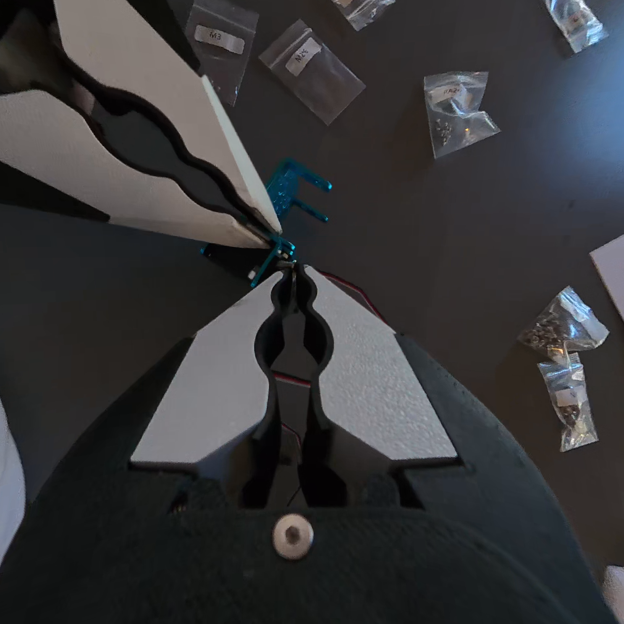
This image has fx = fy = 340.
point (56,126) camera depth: 98 mm
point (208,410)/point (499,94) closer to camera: point (208,410)
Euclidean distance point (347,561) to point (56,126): 133 mm
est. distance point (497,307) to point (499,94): 160 mm
